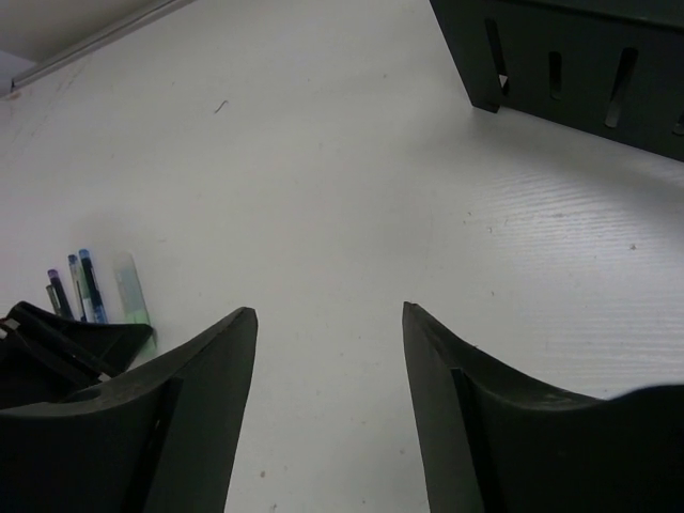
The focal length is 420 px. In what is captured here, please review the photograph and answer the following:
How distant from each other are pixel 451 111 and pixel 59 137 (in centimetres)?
53.0

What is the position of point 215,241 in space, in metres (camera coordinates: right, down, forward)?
(-0.125, -0.018, 0.410)

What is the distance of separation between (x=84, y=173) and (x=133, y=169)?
9.3 centimetres

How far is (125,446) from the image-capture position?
0.061 m

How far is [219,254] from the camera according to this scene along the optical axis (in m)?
0.405

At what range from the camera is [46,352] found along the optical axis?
0.321 metres

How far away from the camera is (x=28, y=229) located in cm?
56.9

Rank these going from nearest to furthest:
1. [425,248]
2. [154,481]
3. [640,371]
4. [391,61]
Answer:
[154,481]
[640,371]
[425,248]
[391,61]

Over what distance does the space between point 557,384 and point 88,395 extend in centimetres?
26.7

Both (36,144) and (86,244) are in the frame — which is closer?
(86,244)

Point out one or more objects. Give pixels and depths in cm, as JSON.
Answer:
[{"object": "highlighter", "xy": [130, 289], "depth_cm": 45.7}, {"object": "black container", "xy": [577, 64], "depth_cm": 19.5}]

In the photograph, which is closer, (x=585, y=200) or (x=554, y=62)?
(x=554, y=62)

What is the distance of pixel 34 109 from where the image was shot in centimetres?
60.6

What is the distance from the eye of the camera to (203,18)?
46.3 centimetres

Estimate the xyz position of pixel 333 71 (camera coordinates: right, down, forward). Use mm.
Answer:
(-9, -167, 373)

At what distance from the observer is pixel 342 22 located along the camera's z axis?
37.5 centimetres

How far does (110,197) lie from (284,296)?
0.280m

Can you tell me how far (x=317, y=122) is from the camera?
373mm
